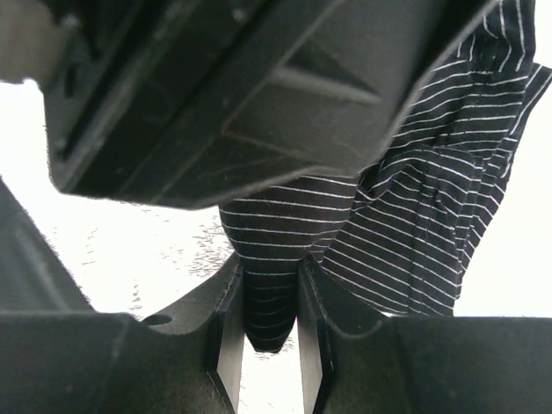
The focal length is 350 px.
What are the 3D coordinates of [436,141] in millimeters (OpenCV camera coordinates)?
(70, -28, 149)

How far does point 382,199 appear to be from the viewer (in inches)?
5.79

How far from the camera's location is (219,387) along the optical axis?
6.7 centimetres

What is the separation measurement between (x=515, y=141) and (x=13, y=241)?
0.821ft

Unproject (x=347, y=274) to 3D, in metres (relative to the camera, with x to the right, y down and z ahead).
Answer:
(0.032, 0.030, 0.153)

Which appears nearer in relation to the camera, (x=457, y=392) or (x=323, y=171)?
(x=457, y=392)

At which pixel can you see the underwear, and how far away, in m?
(416,225), 0.148 m

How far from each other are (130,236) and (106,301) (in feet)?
0.131

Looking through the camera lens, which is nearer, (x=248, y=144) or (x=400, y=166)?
(x=248, y=144)

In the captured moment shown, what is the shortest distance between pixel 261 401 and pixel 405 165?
0.474 feet

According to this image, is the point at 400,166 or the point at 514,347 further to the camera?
the point at 400,166

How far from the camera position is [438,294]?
151 mm

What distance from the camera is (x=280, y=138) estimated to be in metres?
0.065

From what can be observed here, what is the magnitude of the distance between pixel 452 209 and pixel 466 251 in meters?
0.025

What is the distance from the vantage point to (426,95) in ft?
0.471

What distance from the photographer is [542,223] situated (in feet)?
0.523

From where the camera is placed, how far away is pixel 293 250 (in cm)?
12.1

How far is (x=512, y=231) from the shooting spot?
0.529 feet
